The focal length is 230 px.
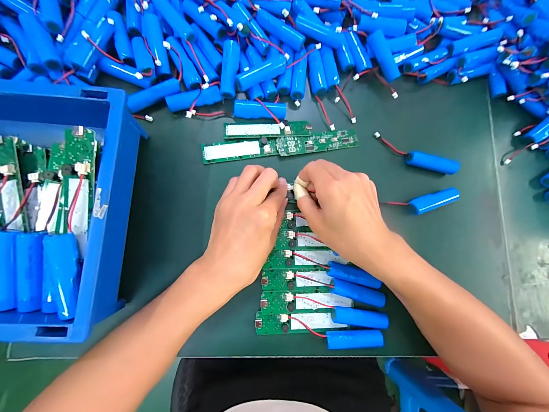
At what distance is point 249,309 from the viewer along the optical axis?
278 millimetres

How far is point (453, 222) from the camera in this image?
0.319 metres

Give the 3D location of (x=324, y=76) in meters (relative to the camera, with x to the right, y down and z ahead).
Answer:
(0.068, -0.178, 0.317)

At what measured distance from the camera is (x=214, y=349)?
10.75 inches

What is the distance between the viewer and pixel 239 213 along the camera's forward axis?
0.231 meters

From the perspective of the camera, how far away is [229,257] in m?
0.229

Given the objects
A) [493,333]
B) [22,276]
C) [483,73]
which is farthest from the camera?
[483,73]

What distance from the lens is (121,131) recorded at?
0.213 metres

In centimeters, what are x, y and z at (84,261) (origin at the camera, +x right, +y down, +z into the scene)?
(-15.5, 4.5, 18.9)

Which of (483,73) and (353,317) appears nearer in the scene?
(353,317)

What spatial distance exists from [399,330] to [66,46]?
534mm

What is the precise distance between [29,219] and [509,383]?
1.559ft

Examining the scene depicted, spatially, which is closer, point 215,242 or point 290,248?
point 215,242

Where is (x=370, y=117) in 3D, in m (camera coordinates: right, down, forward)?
(0.135, -0.125, 0.327)

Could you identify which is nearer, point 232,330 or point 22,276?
point 22,276

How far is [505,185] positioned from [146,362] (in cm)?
50.4

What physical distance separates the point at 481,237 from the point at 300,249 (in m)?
0.259

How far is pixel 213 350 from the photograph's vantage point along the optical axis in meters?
0.273

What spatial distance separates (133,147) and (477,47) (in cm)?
47.9

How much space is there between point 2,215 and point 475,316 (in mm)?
470

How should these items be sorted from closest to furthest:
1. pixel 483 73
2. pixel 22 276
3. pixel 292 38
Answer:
1. pixel 22 276
2. pixel 292 38
3. pixel 483 73

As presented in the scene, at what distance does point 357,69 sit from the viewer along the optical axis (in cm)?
33.0

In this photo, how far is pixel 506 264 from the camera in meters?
0.319
